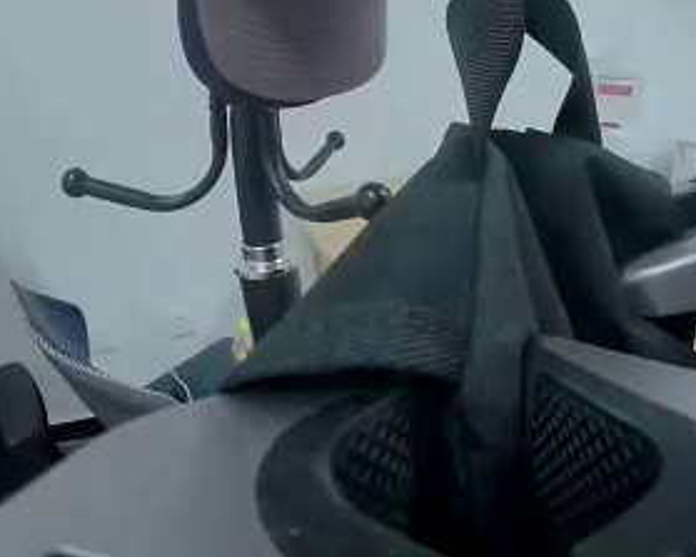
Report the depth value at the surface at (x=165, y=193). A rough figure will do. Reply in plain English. Looking through the camera, the surface at (x=165, y=193) is about 114 cm away.
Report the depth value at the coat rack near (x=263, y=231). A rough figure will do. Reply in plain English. Looking through the camera, the coat rack near (x=263, y=231) is about 30 cm away.
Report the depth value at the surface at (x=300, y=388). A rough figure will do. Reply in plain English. Looking through the camera, the surface at (x=300, y=388) is about 10 cm away.
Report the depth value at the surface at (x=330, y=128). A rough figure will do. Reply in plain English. Looking through the camera, the surface at (x=330, y=128) is about 124 cm away.
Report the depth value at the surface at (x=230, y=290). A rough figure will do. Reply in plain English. Looking through the camera, the surface at (x=230, y=290) is about 135 cm away.
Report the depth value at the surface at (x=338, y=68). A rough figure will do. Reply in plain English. Looking through the camera, the surface at (x=338, y=68) is about 20 cm away.
